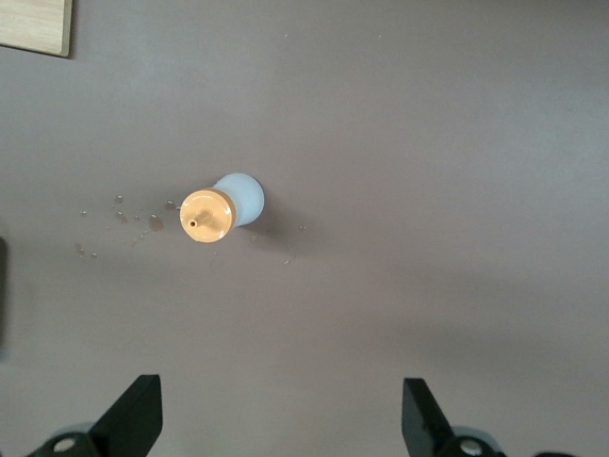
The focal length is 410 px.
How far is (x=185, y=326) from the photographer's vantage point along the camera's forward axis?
0.612 m

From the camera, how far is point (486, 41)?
52.0cm

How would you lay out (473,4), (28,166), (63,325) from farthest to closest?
(63,325) → (28,166) → (473,4)

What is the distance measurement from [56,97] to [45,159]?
86 millimetres

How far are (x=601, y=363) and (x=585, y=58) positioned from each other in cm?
42.8

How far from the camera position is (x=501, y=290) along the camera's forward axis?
1.887 ft

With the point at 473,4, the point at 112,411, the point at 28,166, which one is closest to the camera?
the point at 112,411

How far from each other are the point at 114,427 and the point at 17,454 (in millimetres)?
756

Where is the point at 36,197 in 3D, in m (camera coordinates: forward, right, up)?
(0.589, -0.380, 0.044)

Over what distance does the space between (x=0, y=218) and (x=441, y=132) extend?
0.631 metres

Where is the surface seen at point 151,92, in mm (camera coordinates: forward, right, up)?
(554, -203, 182)

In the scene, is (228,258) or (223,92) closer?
(223,92)

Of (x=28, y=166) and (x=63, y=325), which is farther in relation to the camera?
(x=63, y=325)

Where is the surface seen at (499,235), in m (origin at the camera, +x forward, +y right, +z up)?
(0.562, 0.270, -0.010)

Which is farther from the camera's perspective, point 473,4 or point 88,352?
point 88,352

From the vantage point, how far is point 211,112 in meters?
0.554

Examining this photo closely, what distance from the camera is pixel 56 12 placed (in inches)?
20.73

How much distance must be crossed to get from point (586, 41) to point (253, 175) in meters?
0.459

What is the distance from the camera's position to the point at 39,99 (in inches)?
22.19

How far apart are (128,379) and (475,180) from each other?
1.934 ft

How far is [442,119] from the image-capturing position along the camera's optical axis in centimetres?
54.0

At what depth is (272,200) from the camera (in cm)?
57.1

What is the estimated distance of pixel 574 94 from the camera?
52.5 centimetres
